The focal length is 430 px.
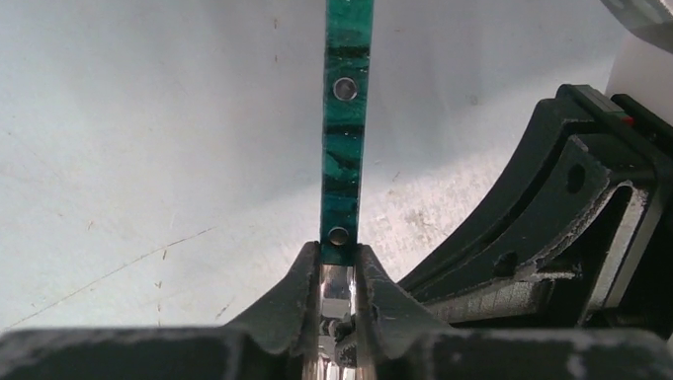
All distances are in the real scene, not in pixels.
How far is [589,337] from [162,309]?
241 millimetres

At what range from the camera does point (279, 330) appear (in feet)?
0.245

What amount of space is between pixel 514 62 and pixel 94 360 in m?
0.225

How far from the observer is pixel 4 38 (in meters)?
0.175

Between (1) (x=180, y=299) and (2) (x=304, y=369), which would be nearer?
(2) (x=304, y=369)

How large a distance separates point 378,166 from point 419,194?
0.030m

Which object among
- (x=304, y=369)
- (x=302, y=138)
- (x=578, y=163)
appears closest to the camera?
(x=304, y=369)

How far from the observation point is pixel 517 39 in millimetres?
209

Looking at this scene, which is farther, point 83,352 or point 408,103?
point 408,103

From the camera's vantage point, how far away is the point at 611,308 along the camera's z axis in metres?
0.119

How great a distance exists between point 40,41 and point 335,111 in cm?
14.0

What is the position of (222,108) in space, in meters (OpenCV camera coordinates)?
(-0.053, -0.038, 0.199)

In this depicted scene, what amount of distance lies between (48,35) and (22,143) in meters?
0.050

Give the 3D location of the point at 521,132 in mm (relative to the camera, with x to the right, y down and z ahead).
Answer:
(101, -31, 229)

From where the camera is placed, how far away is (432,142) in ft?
0.733

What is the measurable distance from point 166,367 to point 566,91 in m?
0.147

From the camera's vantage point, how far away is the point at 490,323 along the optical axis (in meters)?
0.142

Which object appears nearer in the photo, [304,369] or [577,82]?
[304,369]

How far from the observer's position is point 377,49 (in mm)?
200

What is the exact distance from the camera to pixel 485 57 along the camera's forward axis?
210mm

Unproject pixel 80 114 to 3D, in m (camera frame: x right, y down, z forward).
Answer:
(-0.113, -0.034, 0.190)

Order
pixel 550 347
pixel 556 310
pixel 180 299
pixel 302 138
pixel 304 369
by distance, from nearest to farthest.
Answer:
1. pixel 550 347
2. pixel 304 369
3. pixel 556 310
4. pixel 302 138
5. pixel 180 299

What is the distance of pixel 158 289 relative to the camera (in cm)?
23.1
